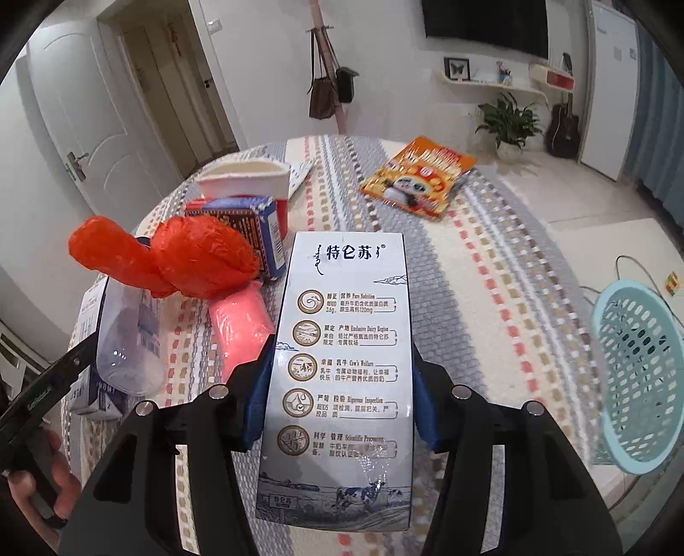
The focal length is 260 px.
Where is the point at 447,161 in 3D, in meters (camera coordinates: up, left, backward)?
(0.120, -0.110, -0.239)

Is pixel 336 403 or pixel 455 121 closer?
pixel 336 403

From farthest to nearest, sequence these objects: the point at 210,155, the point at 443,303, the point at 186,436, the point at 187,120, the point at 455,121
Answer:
the point at 210,155, the point at 187,120, the point at 455,121, the point at 443,303, the point at 186,436

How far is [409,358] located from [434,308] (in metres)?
0.085

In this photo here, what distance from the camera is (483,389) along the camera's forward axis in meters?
0.125

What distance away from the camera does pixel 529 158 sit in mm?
1546

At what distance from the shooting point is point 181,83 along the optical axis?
1901mm

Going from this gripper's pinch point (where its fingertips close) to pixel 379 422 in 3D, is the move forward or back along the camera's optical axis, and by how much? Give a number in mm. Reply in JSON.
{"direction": "back", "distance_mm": 54}

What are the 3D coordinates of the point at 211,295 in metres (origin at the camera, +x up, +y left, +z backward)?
(-0.012, 0.086, -0.159)

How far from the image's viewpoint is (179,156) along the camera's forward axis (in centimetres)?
225.5

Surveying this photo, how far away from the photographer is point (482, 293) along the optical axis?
0.161m

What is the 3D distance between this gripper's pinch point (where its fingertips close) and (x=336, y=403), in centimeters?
5.0

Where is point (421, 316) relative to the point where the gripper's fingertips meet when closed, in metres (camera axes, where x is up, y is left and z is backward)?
(0.012, -0.049, -0.032)

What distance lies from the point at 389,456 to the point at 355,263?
7.4 cm

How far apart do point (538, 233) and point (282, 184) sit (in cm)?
21.4

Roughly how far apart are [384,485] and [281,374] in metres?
0.052

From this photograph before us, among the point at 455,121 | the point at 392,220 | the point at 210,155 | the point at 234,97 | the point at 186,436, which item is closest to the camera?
the point at 186,436

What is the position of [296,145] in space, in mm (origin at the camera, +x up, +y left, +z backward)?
(187, 65, -335)

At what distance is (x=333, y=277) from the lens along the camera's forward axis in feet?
0.340

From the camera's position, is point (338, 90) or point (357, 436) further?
point (338, 90)

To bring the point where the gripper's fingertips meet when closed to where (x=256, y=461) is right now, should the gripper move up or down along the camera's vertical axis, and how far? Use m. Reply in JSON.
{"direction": "down", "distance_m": 0.071}

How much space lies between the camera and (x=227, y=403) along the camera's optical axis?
0.219 feet

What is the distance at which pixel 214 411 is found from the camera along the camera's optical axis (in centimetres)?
6.2

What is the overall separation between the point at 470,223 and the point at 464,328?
0.097 m

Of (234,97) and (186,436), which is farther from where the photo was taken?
(234,97)

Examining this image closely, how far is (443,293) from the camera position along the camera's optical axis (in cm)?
16.8

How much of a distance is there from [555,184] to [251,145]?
215.4cm
